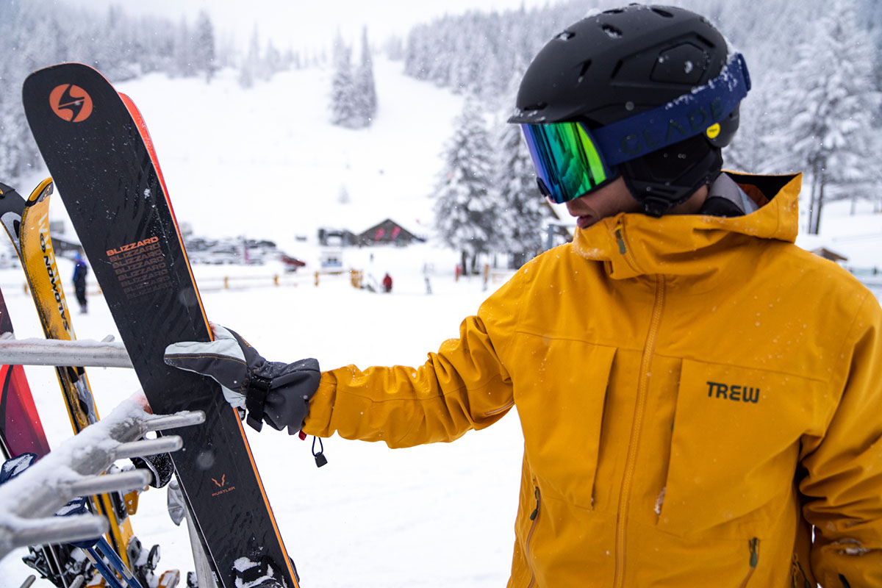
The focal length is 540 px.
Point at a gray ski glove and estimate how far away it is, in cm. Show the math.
Location: (251, 379)
Edge pixels: (172, 344), (308, 406)
Span in pixels = sqrt((308 - 172)^2 + (406 - 344)^2) = 149 px
True span ≈ 22.2 cm
Distance from the camera = focal length * true span / span in pixels = 540 * 22.2 / 149 = 80.5 cm
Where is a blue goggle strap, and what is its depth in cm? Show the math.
Location: (675, 116)
Edge pixels: (603, 153), (750, 79)
Span in pixels = sqrt((750 - 603)^2 + (153 - 79)^2) = 165 px
True span ≈ 20.5 cm
Distance from the camera = focal length * true span / span in pixels = 540 * 20.5 / 165 = 67.1 cm
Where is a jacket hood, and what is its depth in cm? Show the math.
Location: (691, 234)
Edge pixels: (583, 256), (798, 203)
Span in pixels = sqrt((798 - 583)^2 + (256 - 203)^2) = 221 px
True span ≈ 26.4 cm
Distance from the camera = focal length * true span / span in pixels = 540 * 26.4 / 221 = 64.5 cm
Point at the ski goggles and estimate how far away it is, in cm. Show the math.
Location: (630, 136)
Edge pixels: (536, 175), (750, 87)
Span in pixels = sqrt((750 - 536)^2 + (175 - 87)^2) = 231 px
True span ≈ 29.5 cm
Distance from the camera = focal length * true span / span in pixels = 540 * 29.5 / 231 = 69.0 cm
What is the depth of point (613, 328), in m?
0.686
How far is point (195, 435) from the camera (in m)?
0.920
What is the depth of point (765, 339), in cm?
62.5
